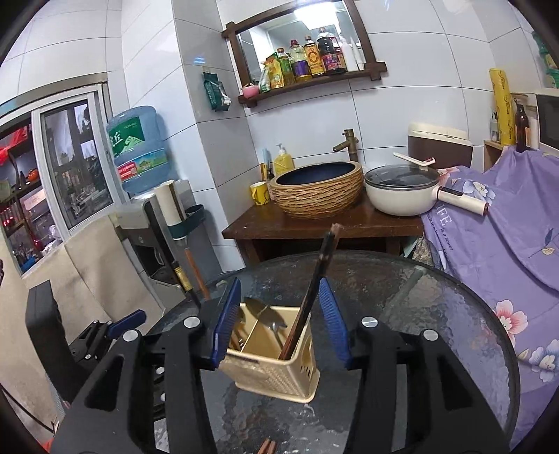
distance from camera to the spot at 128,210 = 789 mm
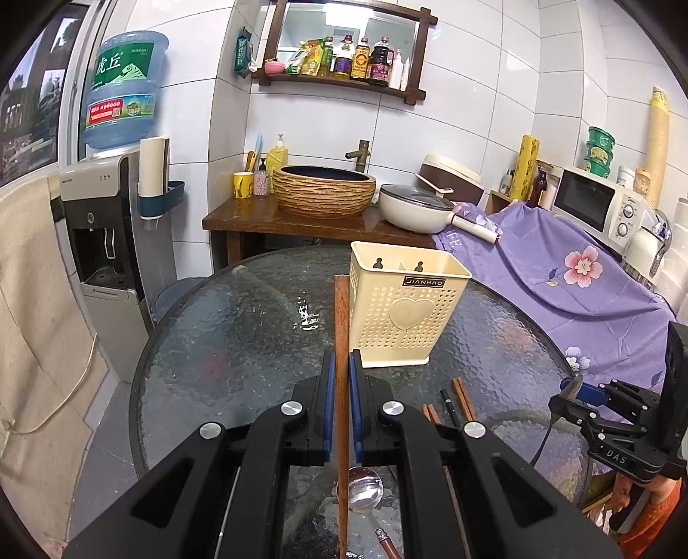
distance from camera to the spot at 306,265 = 582 mm
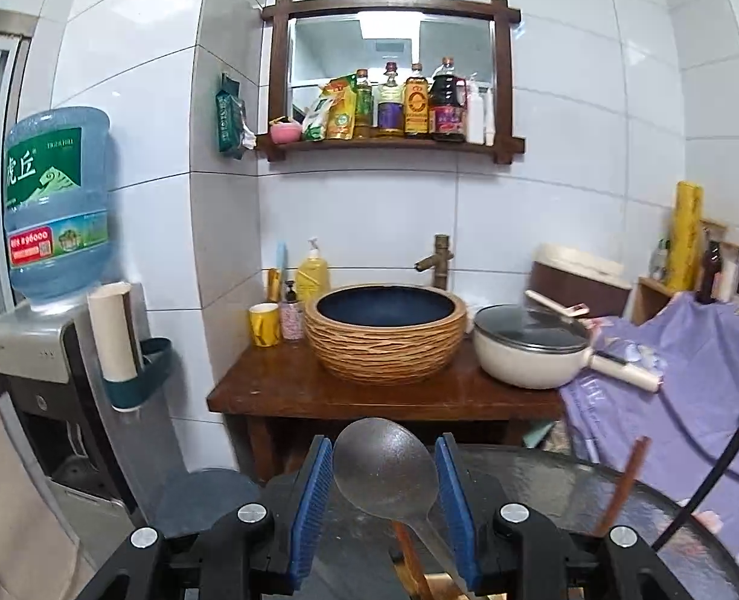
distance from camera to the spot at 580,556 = 53 mm
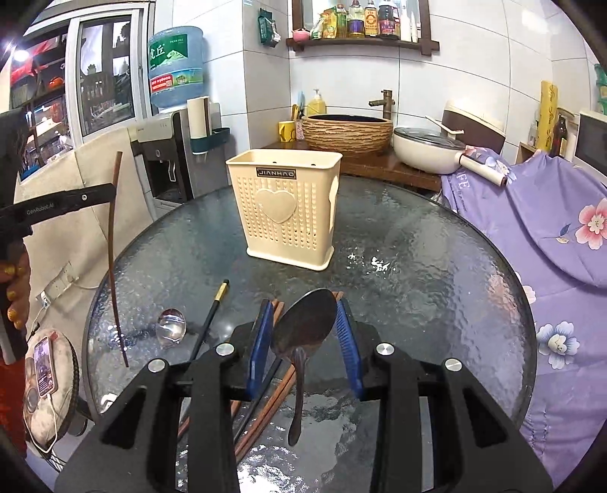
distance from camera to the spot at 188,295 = 304 mm
